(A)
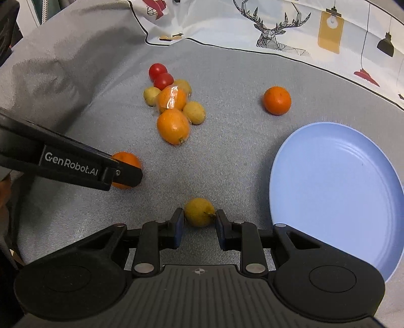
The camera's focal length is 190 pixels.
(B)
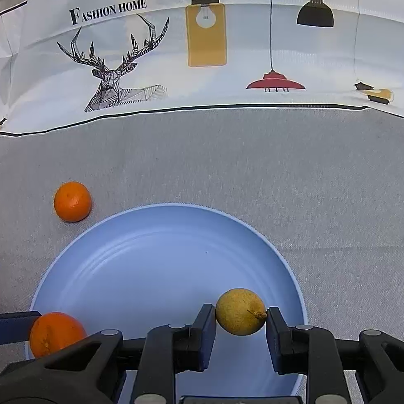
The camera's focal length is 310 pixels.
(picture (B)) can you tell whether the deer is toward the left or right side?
left
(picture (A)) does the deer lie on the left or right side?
right
